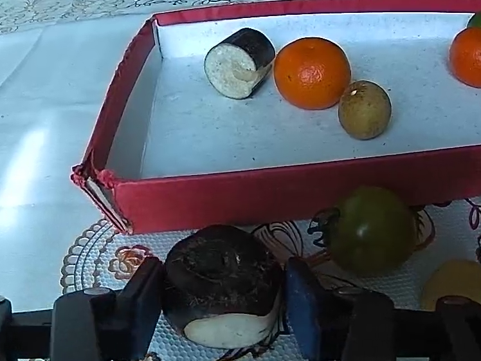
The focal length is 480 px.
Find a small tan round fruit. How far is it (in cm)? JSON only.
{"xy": [365, 109], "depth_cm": 22.4}
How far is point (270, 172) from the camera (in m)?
0.172
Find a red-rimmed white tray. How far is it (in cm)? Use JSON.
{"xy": [176, 156], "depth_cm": 24.3}
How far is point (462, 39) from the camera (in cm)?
26.7
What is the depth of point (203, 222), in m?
0.192
